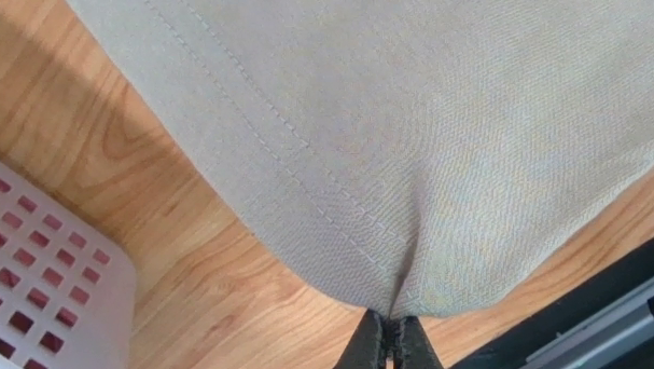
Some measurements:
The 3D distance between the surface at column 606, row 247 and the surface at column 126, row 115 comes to 18.5cm.
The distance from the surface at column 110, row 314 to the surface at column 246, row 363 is 9.1cm.
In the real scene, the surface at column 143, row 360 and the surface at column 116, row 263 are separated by 7.6cm, point to point.
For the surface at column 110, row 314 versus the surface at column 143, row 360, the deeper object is the surface at column 143, row 360.
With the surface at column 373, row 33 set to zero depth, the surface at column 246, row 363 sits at 14.2cm.
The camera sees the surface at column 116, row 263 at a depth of 27.0cm.
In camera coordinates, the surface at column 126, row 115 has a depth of 26.1cm.
